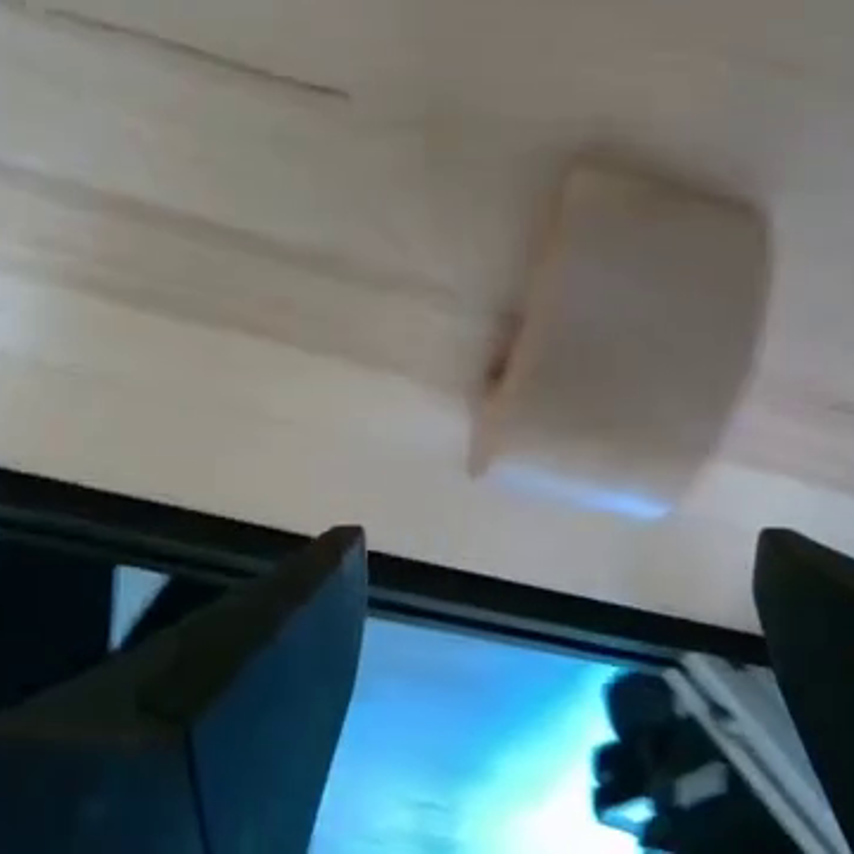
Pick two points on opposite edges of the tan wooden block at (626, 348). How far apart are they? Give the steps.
Physical span: about 5.3 cm
Edges: (575, 503), (682, 182)
Span in pixels = sqrt((682 - 575)^2 + (503 - 182)^2) = 338 px
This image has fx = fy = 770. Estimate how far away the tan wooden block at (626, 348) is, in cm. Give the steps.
Distance = focal length * physical span / span in pixels = 770 * 5.3 / 338 = 12.1 cm
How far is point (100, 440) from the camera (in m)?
0.171
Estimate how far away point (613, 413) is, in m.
0.120
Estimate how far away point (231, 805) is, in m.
0.066
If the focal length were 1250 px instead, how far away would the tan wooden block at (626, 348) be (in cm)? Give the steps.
Distance = focal length * physical span / span in pixels = 1250 * 5.3 / 338 = 19.6 cm
